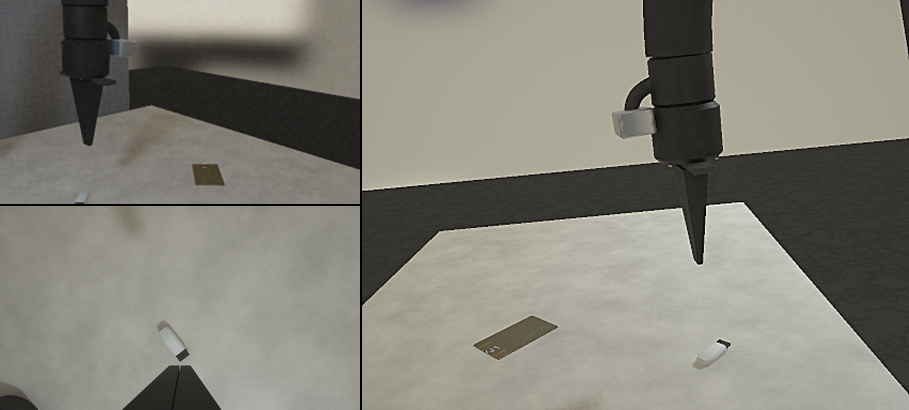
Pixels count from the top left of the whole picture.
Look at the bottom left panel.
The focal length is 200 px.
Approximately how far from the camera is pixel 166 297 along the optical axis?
0.233 meters

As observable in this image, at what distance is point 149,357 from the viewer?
24.0cm

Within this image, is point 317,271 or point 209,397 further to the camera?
point 317,271

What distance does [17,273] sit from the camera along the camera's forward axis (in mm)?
242

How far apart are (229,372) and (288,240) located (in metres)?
0.164

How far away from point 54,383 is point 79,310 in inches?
3.89

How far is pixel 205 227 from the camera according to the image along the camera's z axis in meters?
0.225

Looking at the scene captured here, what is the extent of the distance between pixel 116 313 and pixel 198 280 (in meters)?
0.106

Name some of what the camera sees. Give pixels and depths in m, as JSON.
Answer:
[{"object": "plug", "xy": [173, 343], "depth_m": 0.228}]

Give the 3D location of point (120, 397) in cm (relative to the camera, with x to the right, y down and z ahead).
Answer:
(-7.4, 11.1, 24.5)

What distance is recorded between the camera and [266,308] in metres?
0.227

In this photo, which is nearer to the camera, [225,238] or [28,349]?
[225,238]

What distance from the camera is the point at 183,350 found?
0.230 metres

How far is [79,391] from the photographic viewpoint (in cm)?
24.8

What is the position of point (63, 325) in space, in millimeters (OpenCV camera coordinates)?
(-144, 21, 243)

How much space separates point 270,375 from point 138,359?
6.22 inches

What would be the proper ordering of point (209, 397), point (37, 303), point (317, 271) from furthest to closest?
point (37, 303) → point (317, 271) → point (209, 397)

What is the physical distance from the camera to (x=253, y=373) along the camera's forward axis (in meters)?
0.233
